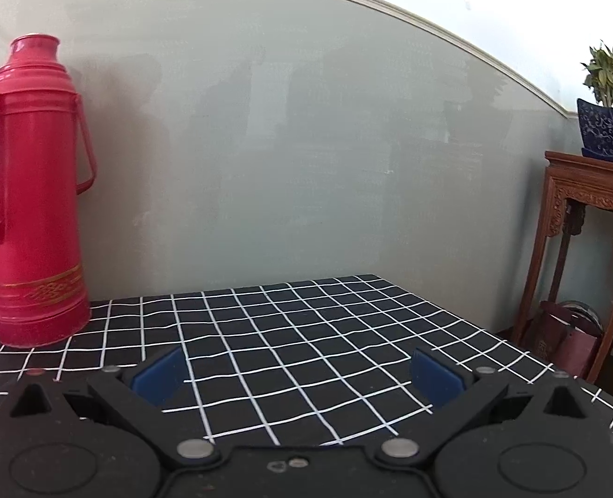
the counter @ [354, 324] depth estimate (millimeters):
436
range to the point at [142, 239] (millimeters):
463
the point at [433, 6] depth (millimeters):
611
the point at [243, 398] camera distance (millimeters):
276
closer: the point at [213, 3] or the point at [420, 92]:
point at [213, 3]
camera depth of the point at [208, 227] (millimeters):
505
